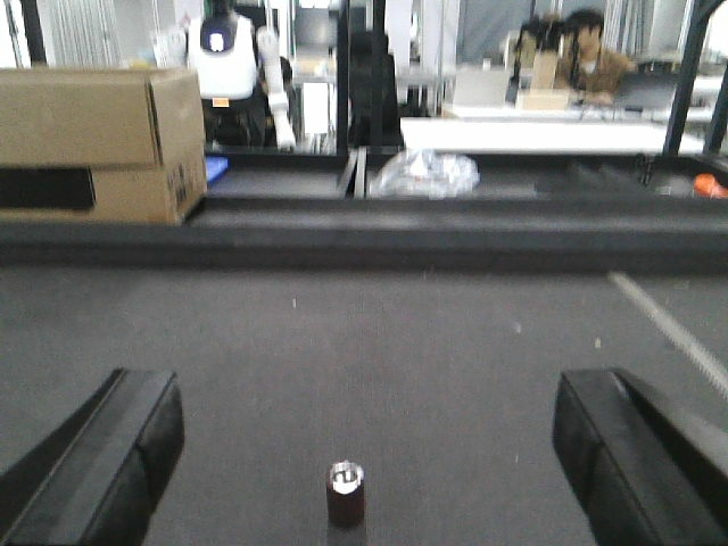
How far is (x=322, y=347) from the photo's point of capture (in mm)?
687

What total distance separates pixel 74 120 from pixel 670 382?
2.826 ft

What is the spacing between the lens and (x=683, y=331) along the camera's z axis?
724mm

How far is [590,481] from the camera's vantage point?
3.68 inches

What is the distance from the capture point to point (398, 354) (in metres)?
0.67

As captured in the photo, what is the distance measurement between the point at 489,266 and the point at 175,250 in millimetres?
492

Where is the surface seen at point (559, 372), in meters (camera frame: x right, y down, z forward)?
(0.222, 0.131, 0.641)

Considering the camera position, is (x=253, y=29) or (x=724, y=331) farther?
(x=253, y=29)

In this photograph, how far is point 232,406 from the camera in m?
0.59

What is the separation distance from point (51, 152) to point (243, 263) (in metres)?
0.33

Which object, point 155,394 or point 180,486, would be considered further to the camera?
point 180,486

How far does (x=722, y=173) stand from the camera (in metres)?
1.61

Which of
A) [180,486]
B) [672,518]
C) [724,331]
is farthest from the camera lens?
[724,331]

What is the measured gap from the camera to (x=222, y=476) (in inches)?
19.68

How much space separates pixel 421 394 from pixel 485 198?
0.59 meters

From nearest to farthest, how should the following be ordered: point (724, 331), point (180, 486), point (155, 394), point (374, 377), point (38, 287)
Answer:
point (155, 394) → point (180, 486) → point (374, 377) → point (724, 331) → point (38, 287)

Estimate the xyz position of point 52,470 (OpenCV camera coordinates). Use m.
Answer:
(-0.044, 0.030, 0.081)

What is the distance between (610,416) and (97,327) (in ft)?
2.45

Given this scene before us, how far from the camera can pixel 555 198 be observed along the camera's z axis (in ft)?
3.60

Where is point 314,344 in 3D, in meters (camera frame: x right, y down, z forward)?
(-0.060, 0.108, 0.696)

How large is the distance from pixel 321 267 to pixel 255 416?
354 millimetres

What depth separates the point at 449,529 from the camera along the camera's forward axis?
0.45 meters
